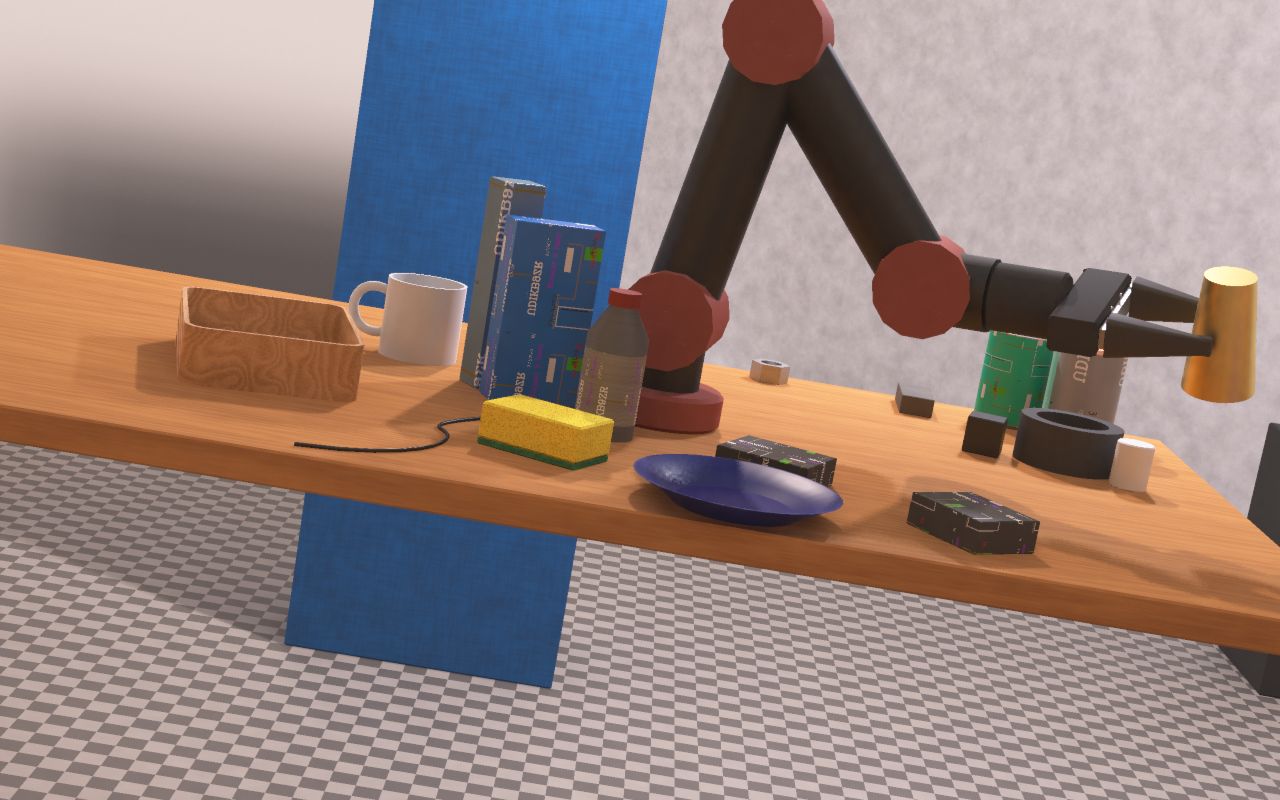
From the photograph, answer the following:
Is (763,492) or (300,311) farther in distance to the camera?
(300,311)

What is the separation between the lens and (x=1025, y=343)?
2.233m

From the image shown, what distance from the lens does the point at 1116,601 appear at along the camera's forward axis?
63.54 inches

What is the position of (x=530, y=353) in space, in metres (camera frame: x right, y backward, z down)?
(-0.105, -1.933, -0.045)

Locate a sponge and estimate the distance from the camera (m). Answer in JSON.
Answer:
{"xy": [545, 432], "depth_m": 1.714}

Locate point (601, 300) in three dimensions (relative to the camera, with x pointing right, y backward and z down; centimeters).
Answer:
(-6.4, -336.4, -16.7)

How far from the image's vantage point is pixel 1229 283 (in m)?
1.820

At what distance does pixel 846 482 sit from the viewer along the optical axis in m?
1.843

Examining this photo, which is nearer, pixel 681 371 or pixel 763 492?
pixel 763 492

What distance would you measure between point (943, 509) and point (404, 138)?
1832 millimetres

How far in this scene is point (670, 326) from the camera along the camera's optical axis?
6.271ft

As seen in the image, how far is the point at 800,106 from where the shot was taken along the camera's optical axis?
1.889 metres

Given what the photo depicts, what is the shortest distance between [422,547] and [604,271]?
0.572 metres

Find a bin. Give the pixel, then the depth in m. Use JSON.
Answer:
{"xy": [267, 353], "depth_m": 1.790}

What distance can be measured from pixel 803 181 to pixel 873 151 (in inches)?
185.07

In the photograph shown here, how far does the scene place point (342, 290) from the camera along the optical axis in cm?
336.8

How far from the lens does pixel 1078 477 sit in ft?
6.721

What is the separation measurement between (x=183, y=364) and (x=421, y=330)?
31.8cm

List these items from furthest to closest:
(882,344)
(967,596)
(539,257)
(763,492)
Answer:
1. (882,344)
2. (539,257)
3. (763,492)
4. (967,596)
